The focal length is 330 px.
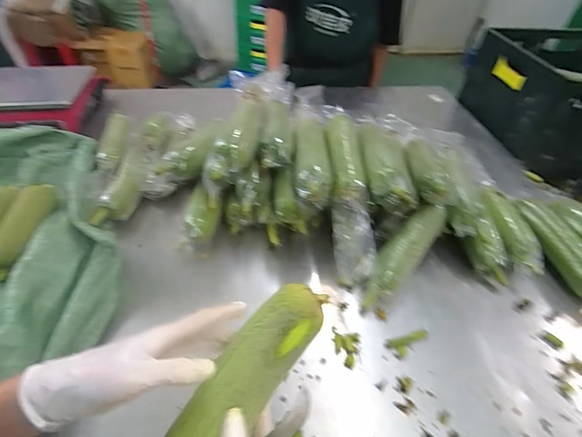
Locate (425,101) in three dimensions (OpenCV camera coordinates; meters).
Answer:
(0.453, -0.394, 1.116)

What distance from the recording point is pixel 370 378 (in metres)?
0.476

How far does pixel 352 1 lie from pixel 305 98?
57.0 centimetres

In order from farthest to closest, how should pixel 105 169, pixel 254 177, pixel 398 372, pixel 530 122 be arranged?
pixel 530 122
pixel 105 169
pixel 254 177
pixel 398 372

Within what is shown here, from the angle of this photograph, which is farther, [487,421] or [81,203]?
[81,203]

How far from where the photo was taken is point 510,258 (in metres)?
0.601

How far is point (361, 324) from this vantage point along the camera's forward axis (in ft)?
1.767

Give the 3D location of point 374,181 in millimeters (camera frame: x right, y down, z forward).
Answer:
(139, -62, 549)

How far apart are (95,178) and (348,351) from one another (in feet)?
1.939

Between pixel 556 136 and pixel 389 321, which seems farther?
pixel 556 136

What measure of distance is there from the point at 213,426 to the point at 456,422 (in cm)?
35.0

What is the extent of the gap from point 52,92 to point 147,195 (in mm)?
447

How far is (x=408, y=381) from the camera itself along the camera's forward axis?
47.4 cm

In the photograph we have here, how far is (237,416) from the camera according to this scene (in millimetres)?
265

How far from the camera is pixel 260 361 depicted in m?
0.298

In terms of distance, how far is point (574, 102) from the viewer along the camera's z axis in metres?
0.797

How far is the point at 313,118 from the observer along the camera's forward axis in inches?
27.76

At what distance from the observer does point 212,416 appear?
0.269 m

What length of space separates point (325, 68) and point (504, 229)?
2.986ft

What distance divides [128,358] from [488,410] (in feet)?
1.539

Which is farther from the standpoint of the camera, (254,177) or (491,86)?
(491,86)

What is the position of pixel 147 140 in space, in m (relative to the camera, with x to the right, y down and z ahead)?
(-0.310, -0.169, 0.716)

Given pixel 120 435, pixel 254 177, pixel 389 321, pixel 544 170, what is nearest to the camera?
pixel 120 435
